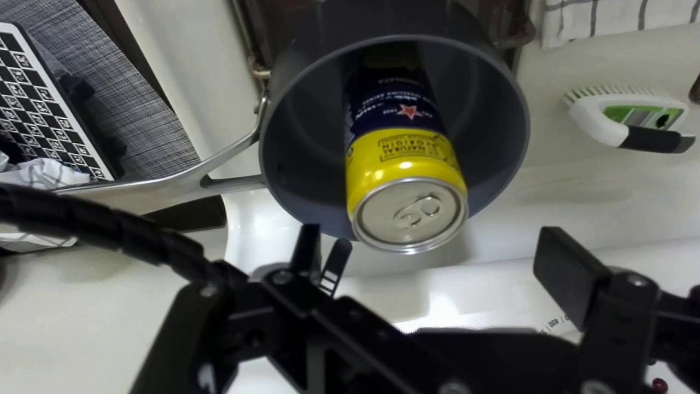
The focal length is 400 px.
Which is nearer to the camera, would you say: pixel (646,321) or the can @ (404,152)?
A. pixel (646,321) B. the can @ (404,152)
A.
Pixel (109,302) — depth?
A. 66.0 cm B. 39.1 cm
A.
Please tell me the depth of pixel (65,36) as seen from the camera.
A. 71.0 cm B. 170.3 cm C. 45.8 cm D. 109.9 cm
C.
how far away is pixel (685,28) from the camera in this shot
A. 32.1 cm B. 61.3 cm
A.
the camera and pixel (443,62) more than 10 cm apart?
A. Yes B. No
A.
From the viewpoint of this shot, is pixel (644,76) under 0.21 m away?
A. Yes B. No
B.
